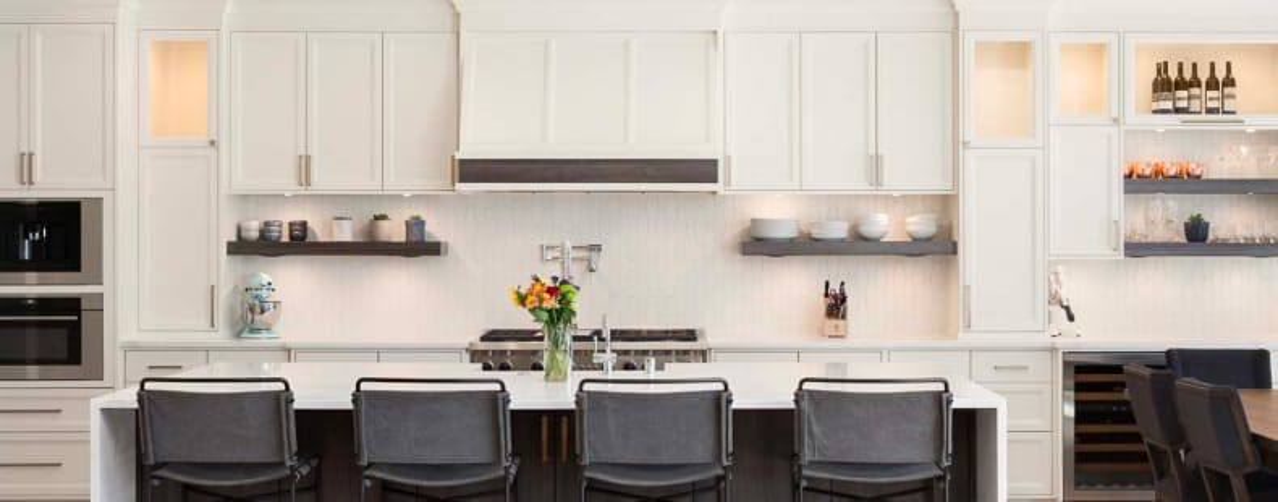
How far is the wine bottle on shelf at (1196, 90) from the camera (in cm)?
660.2
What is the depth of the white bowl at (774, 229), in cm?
675.0
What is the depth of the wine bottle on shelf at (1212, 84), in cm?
661.7
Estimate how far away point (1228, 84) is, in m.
6.562
